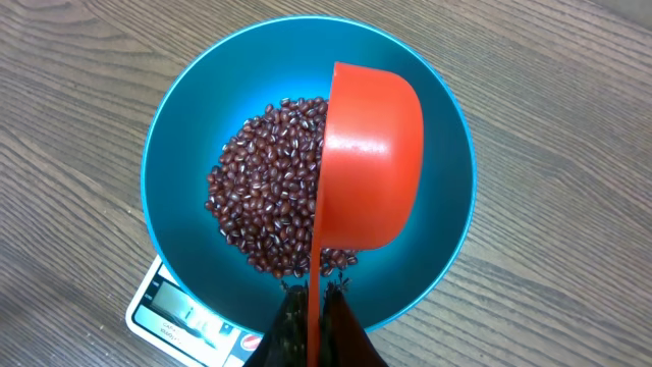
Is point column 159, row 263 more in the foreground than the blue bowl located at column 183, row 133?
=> No.
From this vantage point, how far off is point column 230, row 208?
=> 21.0 centimeters.
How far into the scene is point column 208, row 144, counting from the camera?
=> 21.0 centimeters.
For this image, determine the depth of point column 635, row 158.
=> 27.3 centimeters.
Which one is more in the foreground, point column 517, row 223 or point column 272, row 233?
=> Point column 272, row 233.
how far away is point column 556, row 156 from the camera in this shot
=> 27.3 centimeters.
